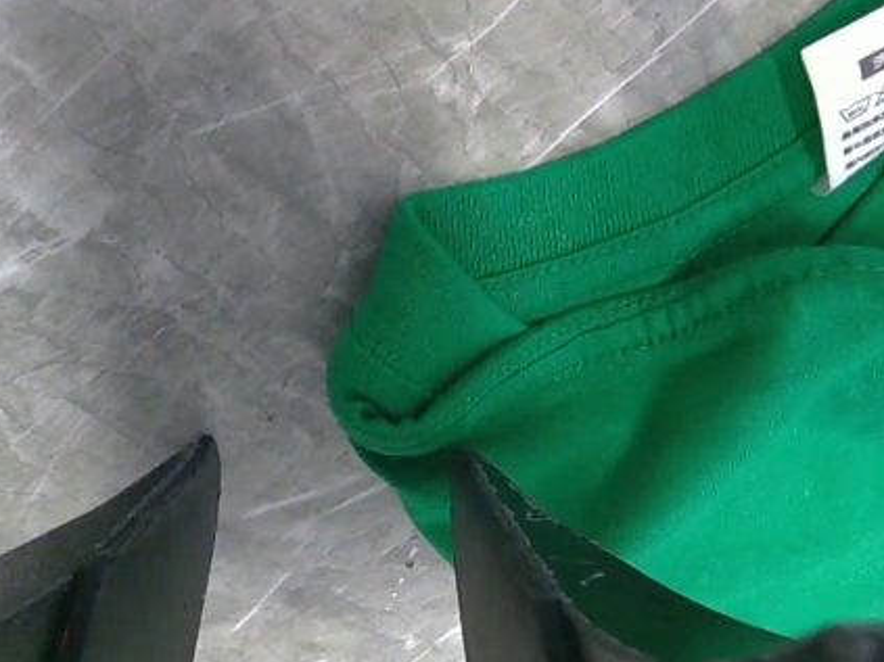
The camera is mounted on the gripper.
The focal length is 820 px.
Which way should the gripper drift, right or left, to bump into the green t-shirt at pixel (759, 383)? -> Right.
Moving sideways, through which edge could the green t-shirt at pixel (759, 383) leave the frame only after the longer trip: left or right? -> Left.
